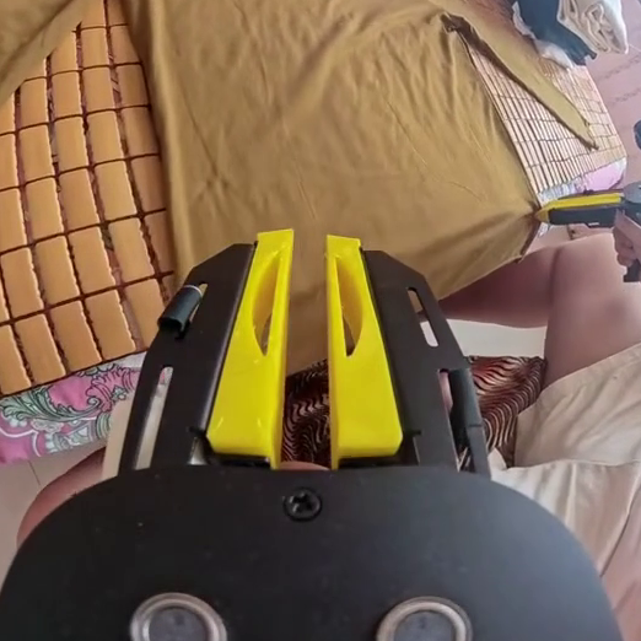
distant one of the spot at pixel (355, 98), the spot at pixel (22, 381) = the spot at pixel (355, 98)
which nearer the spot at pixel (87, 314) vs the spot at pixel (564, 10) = the spot at pixel (87, 314)
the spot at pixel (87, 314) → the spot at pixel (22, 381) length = 6.3 cm
